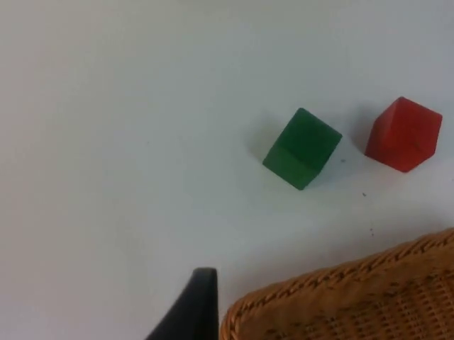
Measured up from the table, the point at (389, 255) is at 6 centimetres.
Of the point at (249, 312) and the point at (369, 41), the point at (249, 312) is higher.
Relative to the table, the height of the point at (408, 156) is 3 centimetres.
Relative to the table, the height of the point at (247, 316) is 6 centimetres.
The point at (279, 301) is 6 centimetres above the table.
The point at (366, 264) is 6 centimetres above the table.
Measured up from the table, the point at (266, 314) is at 5 centimetres.
